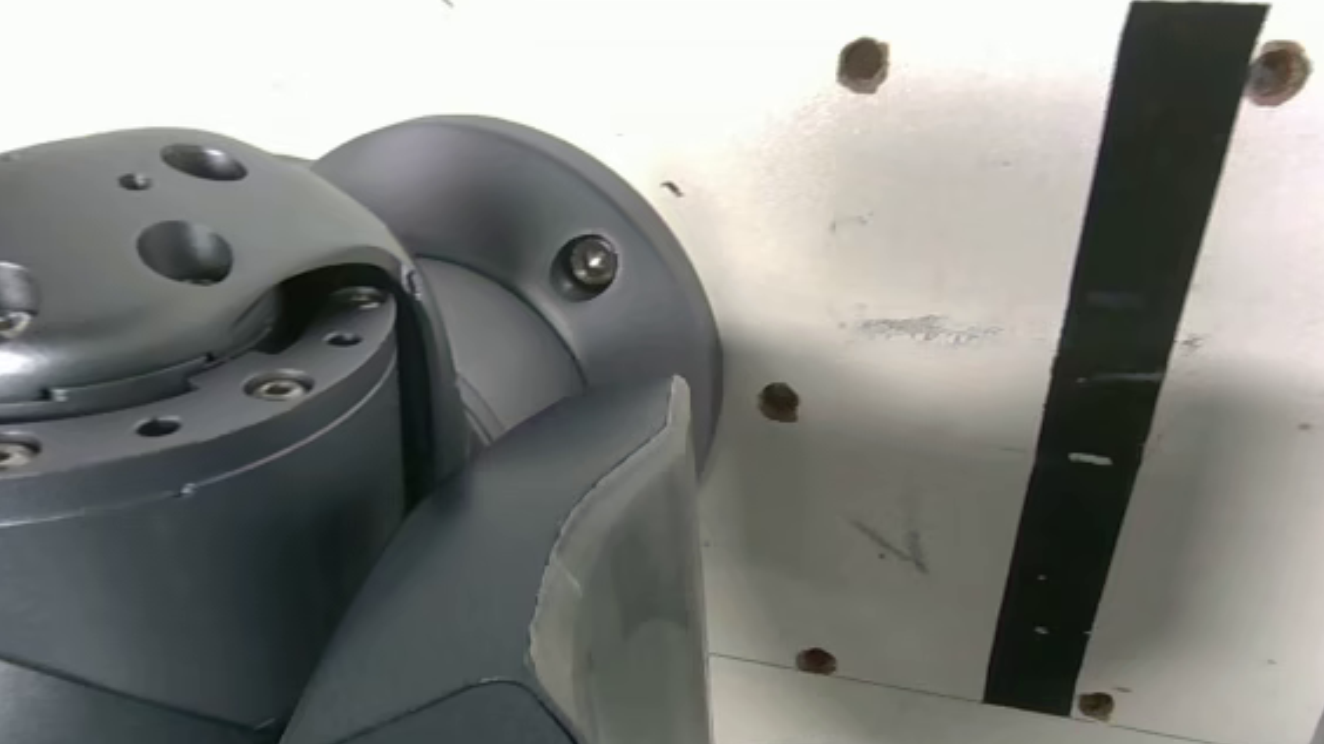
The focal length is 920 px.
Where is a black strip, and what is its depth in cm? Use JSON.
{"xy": [1130, 357], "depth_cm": 17.0}
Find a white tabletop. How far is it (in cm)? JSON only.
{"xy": [944, 217], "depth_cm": 16.6}
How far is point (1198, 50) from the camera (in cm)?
14.4
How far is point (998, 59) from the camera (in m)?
0.151
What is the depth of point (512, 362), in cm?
15.7
